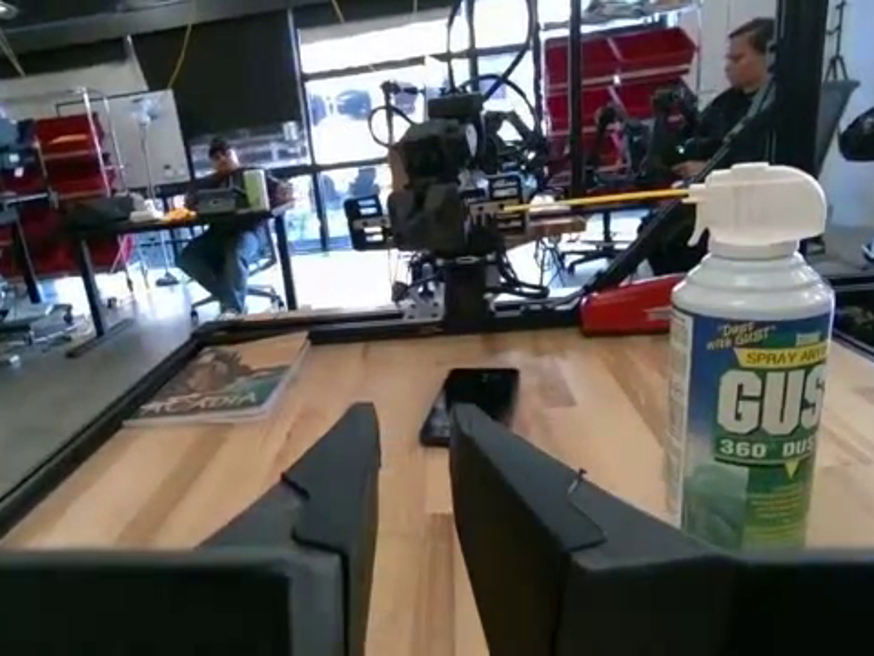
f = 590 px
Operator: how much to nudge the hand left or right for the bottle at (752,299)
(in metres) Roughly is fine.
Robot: 0.16 m right.
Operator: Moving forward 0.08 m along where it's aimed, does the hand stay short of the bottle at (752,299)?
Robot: Yes.
